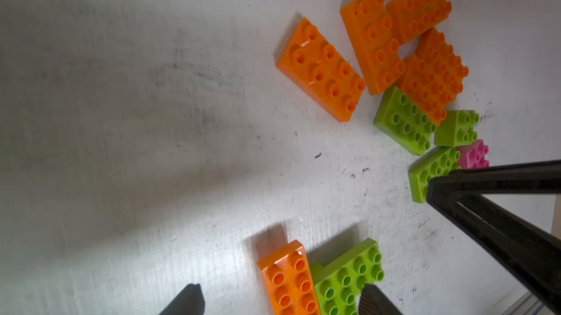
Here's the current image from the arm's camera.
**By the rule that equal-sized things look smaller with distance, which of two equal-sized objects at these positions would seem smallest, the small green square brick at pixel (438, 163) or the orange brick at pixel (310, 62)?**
the small green square brick

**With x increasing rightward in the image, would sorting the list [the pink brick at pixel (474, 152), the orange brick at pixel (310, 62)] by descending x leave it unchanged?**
yes

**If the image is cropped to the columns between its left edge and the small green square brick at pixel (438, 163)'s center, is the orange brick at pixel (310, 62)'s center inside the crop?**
yes

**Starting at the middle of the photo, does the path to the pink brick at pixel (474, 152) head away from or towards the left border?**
away from

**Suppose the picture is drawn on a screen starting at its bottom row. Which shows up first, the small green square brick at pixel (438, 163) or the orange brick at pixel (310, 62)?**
the small green square brick

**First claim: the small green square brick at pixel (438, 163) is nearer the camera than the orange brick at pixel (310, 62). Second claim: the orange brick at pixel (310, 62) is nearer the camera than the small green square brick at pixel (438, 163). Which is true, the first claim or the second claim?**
the second claim

